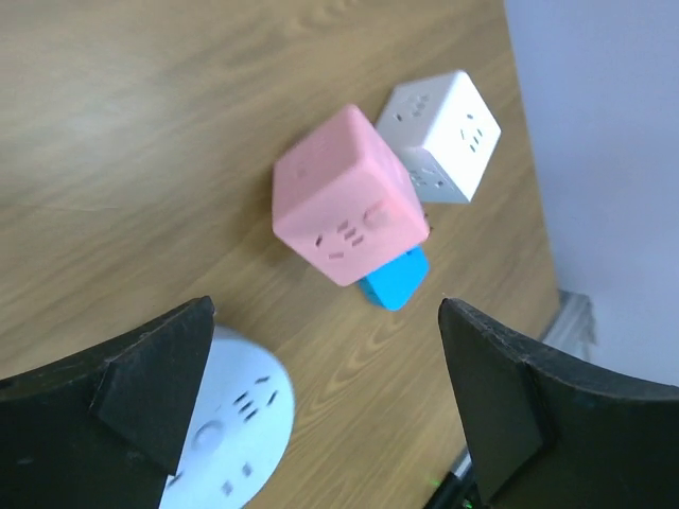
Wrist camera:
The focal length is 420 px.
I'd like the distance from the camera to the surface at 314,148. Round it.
21 cm.
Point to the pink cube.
345,207
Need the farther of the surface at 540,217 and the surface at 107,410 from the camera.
The surface at 540,217.
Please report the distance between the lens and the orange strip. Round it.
No orange strip visible.
